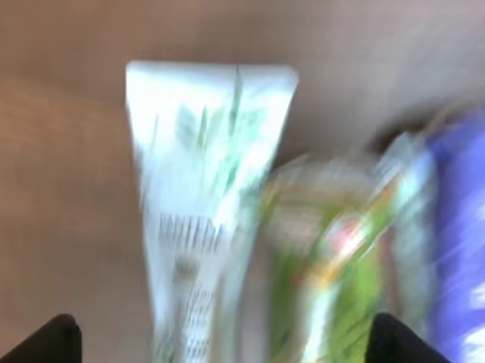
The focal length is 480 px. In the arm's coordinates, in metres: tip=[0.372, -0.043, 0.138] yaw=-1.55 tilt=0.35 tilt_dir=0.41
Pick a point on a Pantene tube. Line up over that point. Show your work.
Pantene tube: pixel (207, 108)
Going straight down, the gripper lands at: (249, 218)
Error right in the image ≈ -0.021 m
Error up in the image ≈ 0.047 m
Image right, in the arm's axes = (cos(yaw), sin(yaw)) = (cos(-1.55), sin(-1.55)) = (0.021, -1.000)
Image up, in the arm's axes = (-sin(yaw), cos(yaw)) = (1.000, 0.021)
Move = error right × image right + error up × image up = -0.021 × (0.021, -1.000) + 0.047 × (1.000, 0.021) = (0.047, 0.022) m
Target = tip + move = (0.372, -0.043) + (0.047, 0.022) = (0.419, -0.021) m
Distance to move = √(0.047² + 0.022²) = 0.052 m
Already lined up (within 0.02 m)? 0.052 ≥ 0.02, so no
